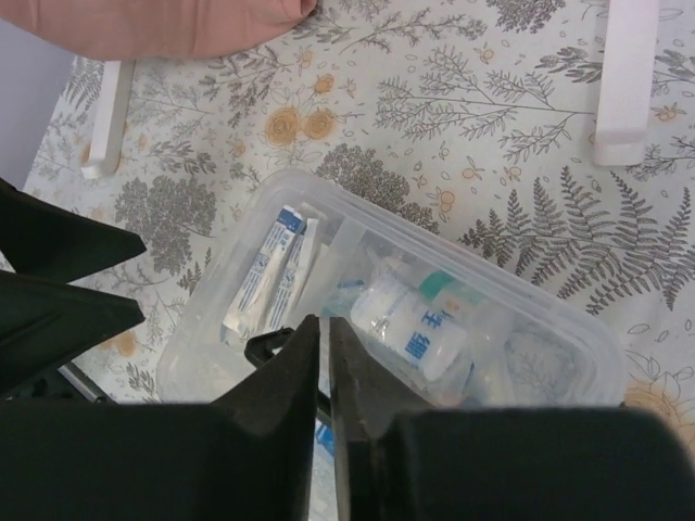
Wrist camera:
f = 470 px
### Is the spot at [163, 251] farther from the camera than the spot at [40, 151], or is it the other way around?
The spot at [40, 151].

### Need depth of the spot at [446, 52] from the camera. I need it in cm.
Roughly 38.9cm.

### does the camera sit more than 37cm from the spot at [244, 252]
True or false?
False.

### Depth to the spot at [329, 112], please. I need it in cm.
Roughly 42.9cm.

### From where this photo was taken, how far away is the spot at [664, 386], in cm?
Roughly 29.6cm.

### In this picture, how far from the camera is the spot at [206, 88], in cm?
Roughly 49.9cm.

